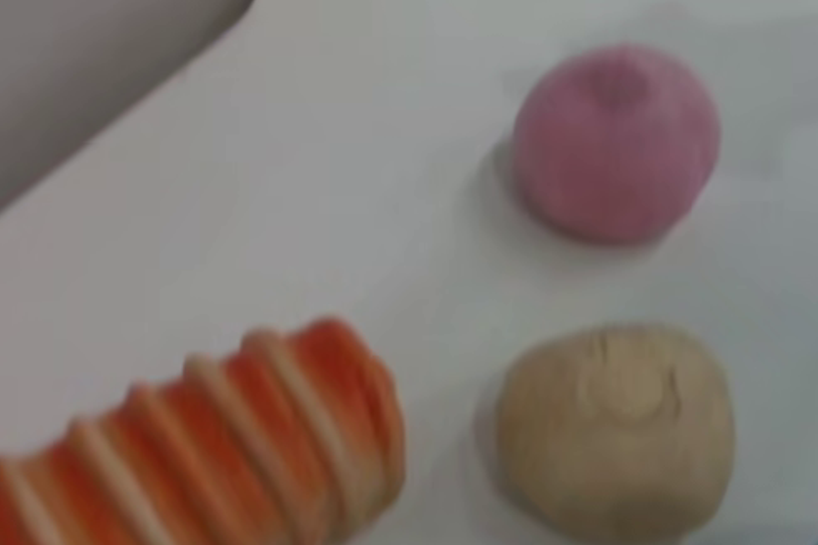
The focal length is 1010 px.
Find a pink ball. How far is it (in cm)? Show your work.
Pixel: (617, 128)
Endpoints: (570, 233), (660, 53)
Size in the image = √((660 − 570)² + (233 − 53)²) = 201 px
Actual size ≈ 6.0 cm
Depth = focal length × actual size / size in the image = 1010 × 6.0 / 201 = 30.1 cm
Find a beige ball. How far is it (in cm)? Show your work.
Pixel: (614, 412)
Endpoints: (499, 447), (733, 425)
Size in the image = √((733 − 499)² + (447 − 425)²) = 235 px
Actual size ≈ 5.9 cm
Depth = focal length × actual size / size in the image = 1010 × 5.9 / 235 = 25.4 cm
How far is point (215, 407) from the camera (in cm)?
23.9
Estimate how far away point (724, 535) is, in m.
0.269
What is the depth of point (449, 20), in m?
0.385
